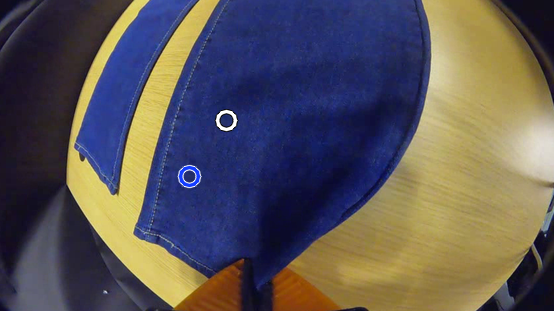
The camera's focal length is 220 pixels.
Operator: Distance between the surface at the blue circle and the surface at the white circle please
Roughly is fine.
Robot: approx. 0.06 m
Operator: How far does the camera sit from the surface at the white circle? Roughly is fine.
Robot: approx. 0.14 m
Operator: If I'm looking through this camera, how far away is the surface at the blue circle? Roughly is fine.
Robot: approx. 0.15 m
